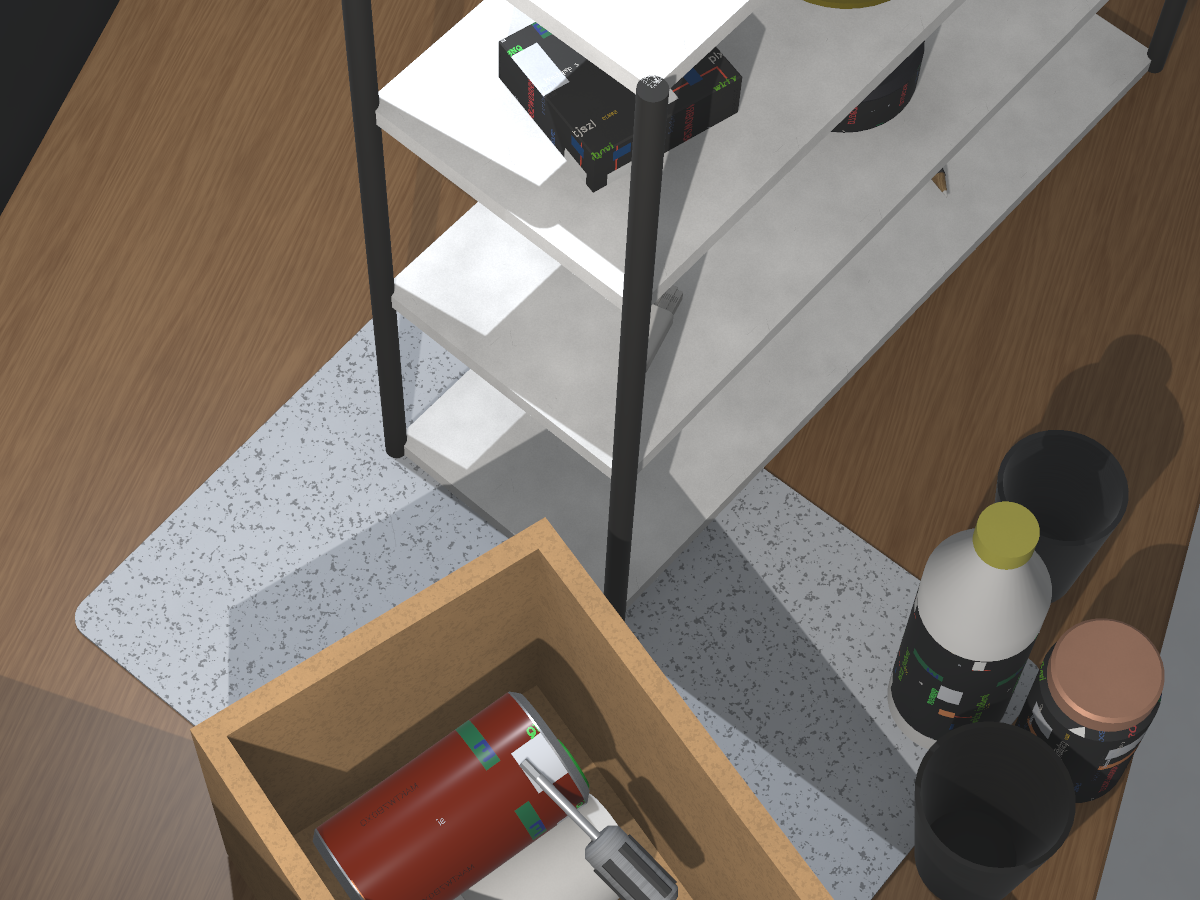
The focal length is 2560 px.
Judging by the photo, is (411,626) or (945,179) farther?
(945,179)

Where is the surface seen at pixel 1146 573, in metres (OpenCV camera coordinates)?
(0.307, 0.069, 1.441)

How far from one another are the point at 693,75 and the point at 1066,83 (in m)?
0.50

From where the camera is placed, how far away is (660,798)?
1.29 meters

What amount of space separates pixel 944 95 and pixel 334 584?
0.43 metres

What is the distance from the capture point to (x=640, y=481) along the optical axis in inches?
56.92

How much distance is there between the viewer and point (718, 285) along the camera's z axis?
132.1cm

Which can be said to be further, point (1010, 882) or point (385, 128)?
point (1010, 882)

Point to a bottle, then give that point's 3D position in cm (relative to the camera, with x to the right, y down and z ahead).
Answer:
[971, 626], at (18.2, 8.6, 125.4)

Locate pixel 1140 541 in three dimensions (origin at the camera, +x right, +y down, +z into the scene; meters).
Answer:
(0.306, 0.052, 1.451)

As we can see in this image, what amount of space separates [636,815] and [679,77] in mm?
487

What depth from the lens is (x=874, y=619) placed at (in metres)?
1.42

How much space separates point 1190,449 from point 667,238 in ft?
1.54

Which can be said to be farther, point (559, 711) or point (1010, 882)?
point (559, 711)

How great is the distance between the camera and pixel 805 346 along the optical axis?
1.49m

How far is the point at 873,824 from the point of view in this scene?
136.3 cm

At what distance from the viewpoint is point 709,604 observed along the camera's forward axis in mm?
1422

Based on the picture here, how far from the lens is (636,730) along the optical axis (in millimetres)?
1262
